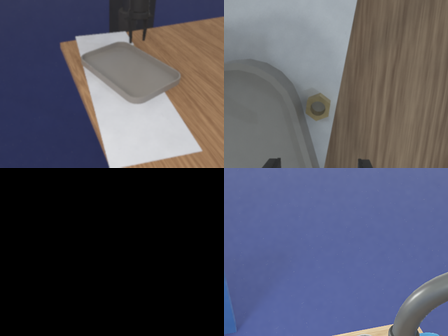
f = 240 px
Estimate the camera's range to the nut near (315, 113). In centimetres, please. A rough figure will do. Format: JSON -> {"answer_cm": 17}
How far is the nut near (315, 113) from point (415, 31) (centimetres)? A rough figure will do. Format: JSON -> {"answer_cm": 9}
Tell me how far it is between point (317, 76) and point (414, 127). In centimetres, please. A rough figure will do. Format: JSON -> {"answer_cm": 8}
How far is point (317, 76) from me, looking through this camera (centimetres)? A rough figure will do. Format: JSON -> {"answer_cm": 17}
